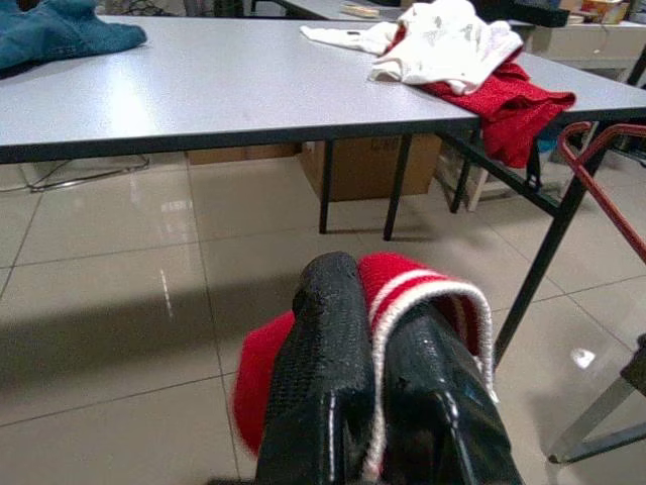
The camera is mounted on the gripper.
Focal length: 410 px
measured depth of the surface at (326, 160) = 140 cm
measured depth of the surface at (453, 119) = 51 cm
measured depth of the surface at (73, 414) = 88 cm
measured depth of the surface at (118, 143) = 39 cm
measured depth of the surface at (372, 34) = 82 cm
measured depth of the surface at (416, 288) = 7 cm
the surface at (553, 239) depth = 84 cm
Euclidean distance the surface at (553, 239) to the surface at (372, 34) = 56 cm
